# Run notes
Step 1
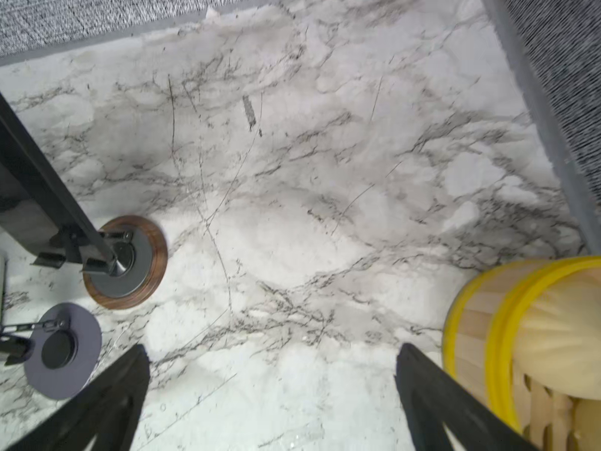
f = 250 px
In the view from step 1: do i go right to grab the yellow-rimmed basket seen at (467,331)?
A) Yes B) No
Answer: A
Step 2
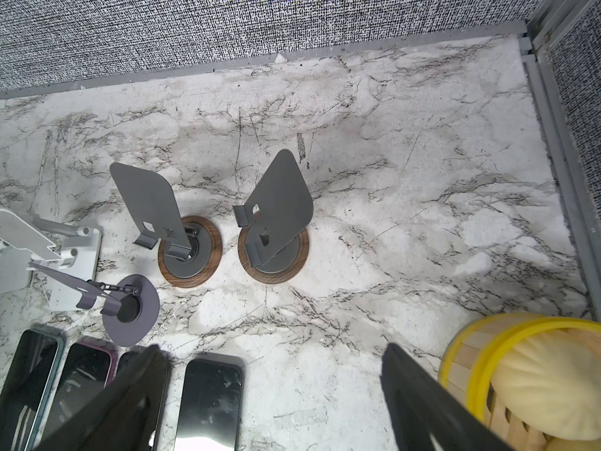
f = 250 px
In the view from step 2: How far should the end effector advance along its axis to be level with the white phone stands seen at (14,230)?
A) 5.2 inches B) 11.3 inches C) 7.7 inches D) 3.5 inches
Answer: C
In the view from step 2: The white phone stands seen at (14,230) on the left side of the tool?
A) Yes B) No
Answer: A
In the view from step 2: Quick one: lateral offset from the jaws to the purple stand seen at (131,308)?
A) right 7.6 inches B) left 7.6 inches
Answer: B
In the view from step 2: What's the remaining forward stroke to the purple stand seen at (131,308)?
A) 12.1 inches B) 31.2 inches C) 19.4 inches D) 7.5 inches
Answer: D
